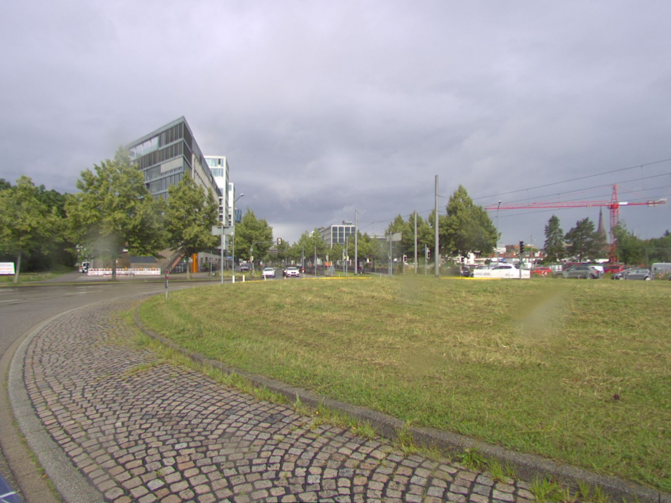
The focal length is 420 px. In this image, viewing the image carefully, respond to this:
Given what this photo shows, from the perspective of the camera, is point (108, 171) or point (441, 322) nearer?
point (441, 322)

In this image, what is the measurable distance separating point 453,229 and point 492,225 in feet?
20.2

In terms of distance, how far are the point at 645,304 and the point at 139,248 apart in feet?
131

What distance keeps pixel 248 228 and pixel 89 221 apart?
41.0 meters

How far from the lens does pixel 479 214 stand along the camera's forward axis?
7056 centimetres

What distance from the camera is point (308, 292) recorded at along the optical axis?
52.6 ft

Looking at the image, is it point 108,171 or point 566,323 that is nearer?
point 566,323

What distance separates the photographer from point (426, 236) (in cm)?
8147

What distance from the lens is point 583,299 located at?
478 inches

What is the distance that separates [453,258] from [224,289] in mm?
60177

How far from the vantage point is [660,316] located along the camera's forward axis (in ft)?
29.8

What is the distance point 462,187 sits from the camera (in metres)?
72.9

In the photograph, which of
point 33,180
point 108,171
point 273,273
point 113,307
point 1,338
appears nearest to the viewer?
point 1,338

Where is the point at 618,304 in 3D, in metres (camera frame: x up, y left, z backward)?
(-1.27, -6.93, -10.83)

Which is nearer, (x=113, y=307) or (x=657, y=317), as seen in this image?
(x=657, y=317)

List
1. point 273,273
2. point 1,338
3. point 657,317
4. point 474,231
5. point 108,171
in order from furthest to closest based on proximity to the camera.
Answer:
point 474,231 → point 273,273 → point 108,171 → point 657,317 → point 1,338

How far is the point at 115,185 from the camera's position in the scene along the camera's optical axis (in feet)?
131

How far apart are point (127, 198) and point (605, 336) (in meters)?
42.3

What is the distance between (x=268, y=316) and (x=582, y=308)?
7.10 metres

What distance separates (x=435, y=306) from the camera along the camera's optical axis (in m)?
10.7

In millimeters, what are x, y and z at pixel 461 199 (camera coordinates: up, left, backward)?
(8468, -21026, -71950)

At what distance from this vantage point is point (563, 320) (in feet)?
27.9

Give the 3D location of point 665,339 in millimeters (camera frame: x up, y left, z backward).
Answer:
(-1281, -4925, -6657)
